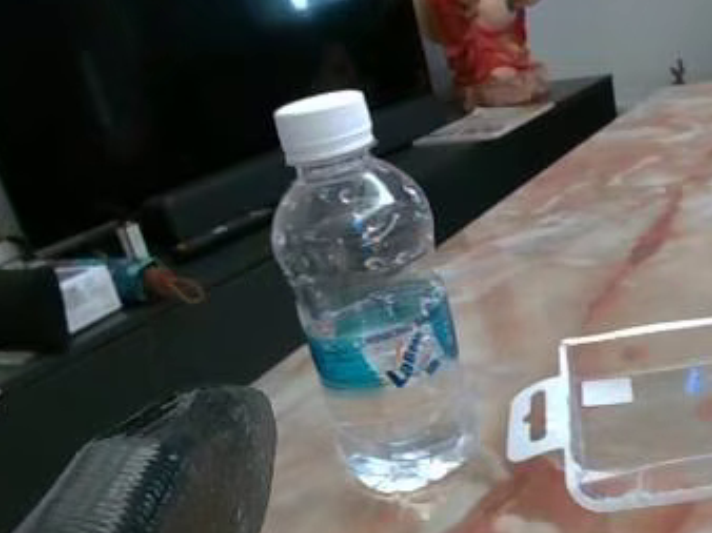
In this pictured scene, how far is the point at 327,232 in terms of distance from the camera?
0.264 metres

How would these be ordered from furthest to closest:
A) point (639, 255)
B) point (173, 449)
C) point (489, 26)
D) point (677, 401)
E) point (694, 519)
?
point (489, 26) > point (639, 255) > point (677, 401) > point (694, 519) > point (173, 449)

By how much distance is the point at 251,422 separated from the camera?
9.7 centimetres

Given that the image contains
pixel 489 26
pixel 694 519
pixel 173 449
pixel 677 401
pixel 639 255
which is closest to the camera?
pixel 173 449

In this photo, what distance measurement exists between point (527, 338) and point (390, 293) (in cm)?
12.7

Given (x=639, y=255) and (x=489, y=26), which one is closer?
(x=639, y=255)

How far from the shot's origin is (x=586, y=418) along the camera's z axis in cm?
28.9

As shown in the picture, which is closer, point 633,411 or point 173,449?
point 173,449

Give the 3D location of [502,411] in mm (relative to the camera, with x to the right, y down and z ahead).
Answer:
(56, 56, 314)

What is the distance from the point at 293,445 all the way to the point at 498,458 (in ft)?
0.300

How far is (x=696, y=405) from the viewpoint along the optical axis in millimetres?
275

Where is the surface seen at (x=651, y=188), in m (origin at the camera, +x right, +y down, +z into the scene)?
(0.194, -0.052, 0.532)

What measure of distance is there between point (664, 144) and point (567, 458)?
0.442 metres

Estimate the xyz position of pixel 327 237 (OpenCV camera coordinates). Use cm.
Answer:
(-0.8, -0.9, 26.3)

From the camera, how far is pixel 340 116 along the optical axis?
0.847 ft

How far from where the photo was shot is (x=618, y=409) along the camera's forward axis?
0.287m

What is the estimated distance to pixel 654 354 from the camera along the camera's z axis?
1.023 feet

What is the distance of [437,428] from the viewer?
0.280 meters

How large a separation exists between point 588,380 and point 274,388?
0.152 meters

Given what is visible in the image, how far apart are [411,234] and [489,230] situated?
11.06 inches

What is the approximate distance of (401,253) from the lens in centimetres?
26.4

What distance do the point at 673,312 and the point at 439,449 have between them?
0.141 m

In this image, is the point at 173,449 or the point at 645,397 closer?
the point at 173,449
